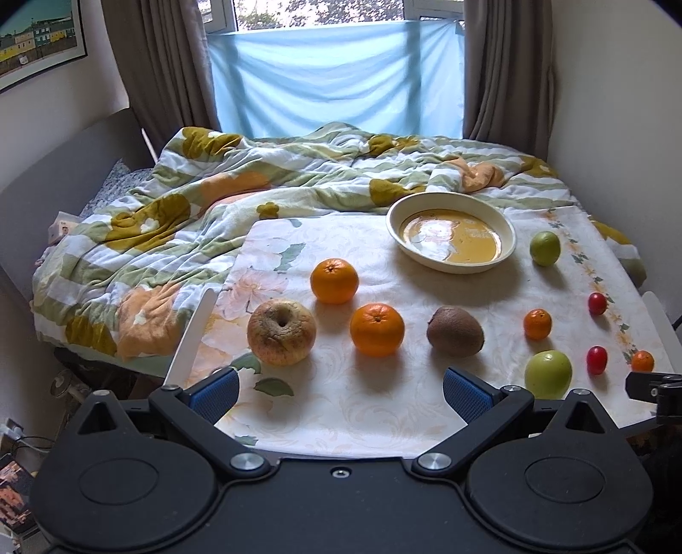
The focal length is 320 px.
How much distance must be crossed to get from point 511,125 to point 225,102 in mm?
1456

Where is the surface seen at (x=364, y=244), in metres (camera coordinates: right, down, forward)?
(0.035, -0.077, 0.458)

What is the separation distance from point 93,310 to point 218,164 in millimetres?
645

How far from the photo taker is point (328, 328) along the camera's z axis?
0.357m

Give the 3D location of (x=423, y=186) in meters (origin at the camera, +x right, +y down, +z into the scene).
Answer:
(0.262, -0.351, 0.935)

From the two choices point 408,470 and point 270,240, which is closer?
point 408,470

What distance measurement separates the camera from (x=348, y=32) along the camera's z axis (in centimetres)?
110.9

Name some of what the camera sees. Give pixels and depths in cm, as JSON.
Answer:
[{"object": "plate", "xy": [507, 232], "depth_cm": 41.7}]

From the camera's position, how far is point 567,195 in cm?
83.5

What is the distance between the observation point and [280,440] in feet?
0.857

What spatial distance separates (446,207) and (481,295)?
0.195 metres

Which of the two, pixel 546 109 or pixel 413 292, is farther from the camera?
pixel 546 109

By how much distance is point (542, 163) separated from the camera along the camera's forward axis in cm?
105.3

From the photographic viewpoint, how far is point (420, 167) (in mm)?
1005

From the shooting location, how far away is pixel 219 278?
687 millimetres

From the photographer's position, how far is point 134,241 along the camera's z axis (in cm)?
81.4

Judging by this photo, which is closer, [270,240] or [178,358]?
[178,358]

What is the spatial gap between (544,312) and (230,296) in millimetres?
389
